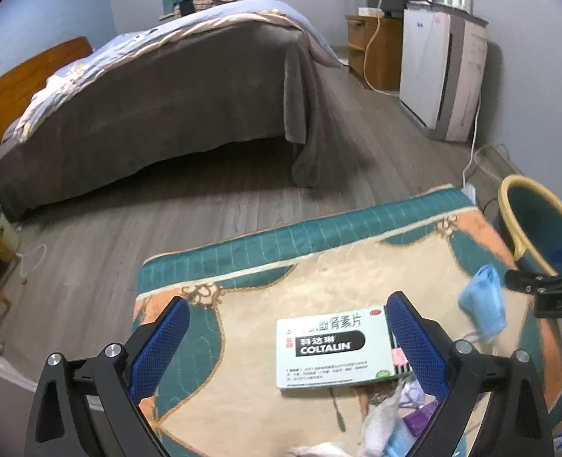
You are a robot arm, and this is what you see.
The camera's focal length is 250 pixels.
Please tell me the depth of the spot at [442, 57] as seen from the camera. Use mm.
It's roughly 596 mm from the lens.
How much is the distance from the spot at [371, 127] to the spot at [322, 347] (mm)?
Just about 993 mm.
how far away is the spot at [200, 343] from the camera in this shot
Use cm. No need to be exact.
Its depth is about 23 cm.
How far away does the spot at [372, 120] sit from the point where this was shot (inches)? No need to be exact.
The camera is 39 in from the spot at [372, 120].
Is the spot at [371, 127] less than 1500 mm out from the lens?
yes
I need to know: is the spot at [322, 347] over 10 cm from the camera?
yes
